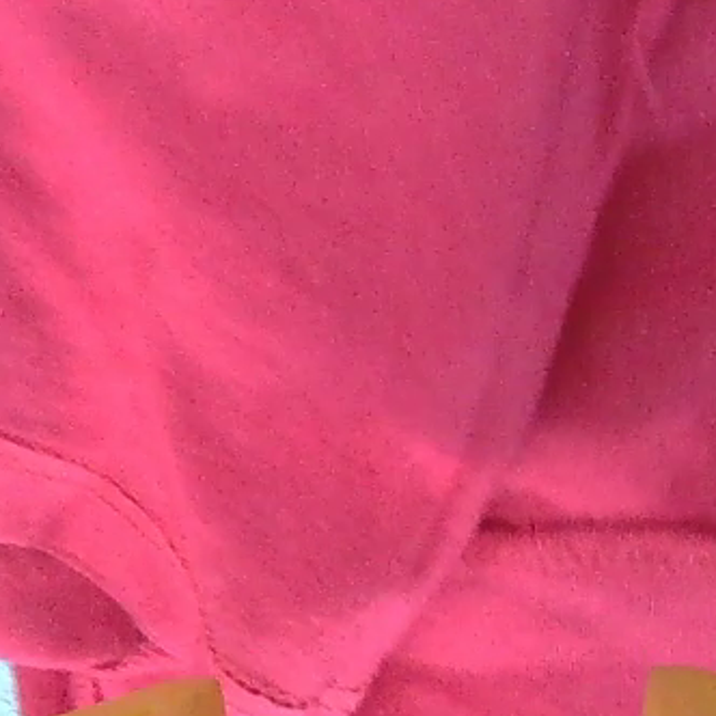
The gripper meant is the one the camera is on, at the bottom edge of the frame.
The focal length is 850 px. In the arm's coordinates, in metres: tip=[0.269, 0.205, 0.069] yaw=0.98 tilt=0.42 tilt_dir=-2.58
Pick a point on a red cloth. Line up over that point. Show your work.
Red cloth: pixel (425, 309)
Where the gripper would land: (544, 539)
Error right in the picture ≈ -0.019 m
Error up in the picture ≈ 0.037 m
Picture right, in the arm's axes = (cos(yaw), sin(yaw)) = (cos(0.98), sin(0.98)) = (0.557, 0.830)
Picture up, in the arm's axes = (-sin(yaw), cos(yaw)) = (-0.830, 0.557)
Move = error right × picture right + error up × picture up = -0.019 × (0.557, 0.830) + 0.037 × (-0.830, 0.557) = (-0.041, 0.005) m
Target = tip + move = (0.269, 0.205) + (-0.041, 0.005) = (0.228, 0.210) m
Distance to move = √((-0.041)² + 0.005²) = 0.041 m
Lined up already (within 0.02 m)? 0.041 ≥ 0.02, so no
